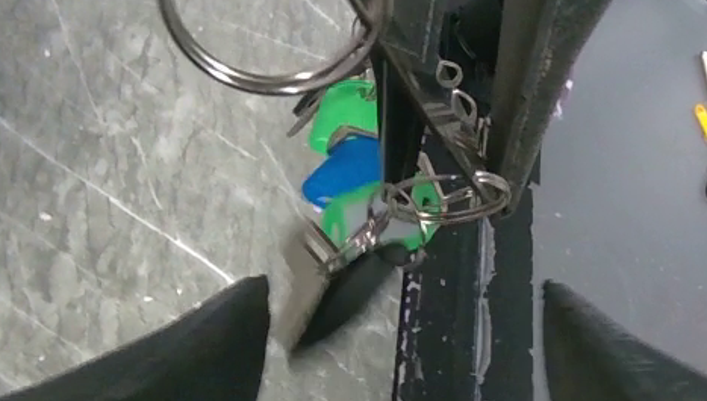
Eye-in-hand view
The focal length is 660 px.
What's the straight distance from the spot at (603, 50) over to the spot at (230, 49)? In inches, please. Digits only.
Answer: 16.6
Tell me the distance from the viewpoint to the spot at (152, 354). In inches, please. Digits only.
Answer: 3.9
The spot at (476, 27) vs the spot at (230, 49): is the first one farther from the camera?
Answer: Yes
The spot at (621, 338) is less than 2.7 in from camera, true?
Answer: No
Estimate how far from the lens the spot at (377, 362) is. In inches, please. Digits only.
Answer: 17.0
How far is the spot at (377, 362) away from the spot at (695, 6)? In inches, please. Digits only.
Answer: 27.4
In this picture, how far from the camera is the spot at (695, 6)? In inches, please. Digits only.
Answer: 32.5
The spot at (603, 50) is how far from the camera? In inches, please. Digits only.
Answer: 26.8
